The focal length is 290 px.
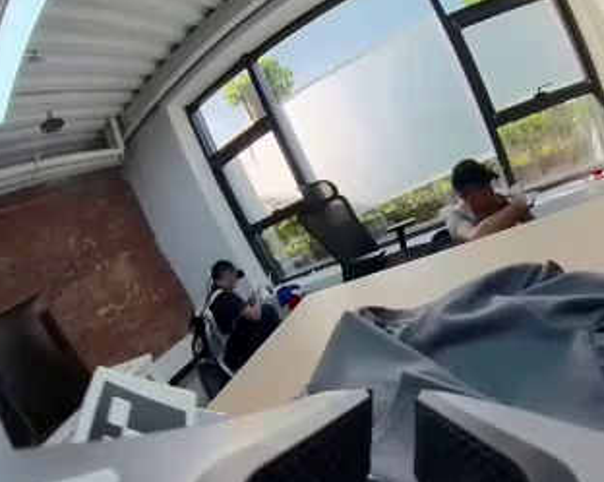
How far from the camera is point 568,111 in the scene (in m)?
1.472

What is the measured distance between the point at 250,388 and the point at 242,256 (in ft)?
8.437

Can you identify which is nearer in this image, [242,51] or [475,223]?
[475,223]

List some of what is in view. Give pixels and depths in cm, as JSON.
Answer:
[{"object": "cloth", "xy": [392, 444], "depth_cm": 23.9}, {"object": "garment", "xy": [543, 324], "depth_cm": 21.8}]

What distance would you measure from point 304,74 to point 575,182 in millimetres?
2359

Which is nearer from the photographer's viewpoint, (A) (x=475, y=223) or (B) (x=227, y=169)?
(A) (x=475, y=223)

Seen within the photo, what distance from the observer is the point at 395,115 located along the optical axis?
216.3 centimetres

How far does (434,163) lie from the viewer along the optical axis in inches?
84.05

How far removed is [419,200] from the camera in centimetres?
230.8

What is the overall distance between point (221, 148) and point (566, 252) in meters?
3.119

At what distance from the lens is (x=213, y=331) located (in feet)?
6.919

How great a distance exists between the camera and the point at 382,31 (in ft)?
6.549

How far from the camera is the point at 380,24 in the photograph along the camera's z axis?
1.984 metres

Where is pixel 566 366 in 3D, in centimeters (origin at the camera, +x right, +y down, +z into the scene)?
(22.0, 11.3, 16.9)

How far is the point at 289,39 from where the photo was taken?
2388mm

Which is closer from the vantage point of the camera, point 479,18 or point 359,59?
point 479,18

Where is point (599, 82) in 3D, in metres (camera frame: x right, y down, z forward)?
(1.992, -1.214, 1.214)

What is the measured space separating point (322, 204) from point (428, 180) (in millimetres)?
964
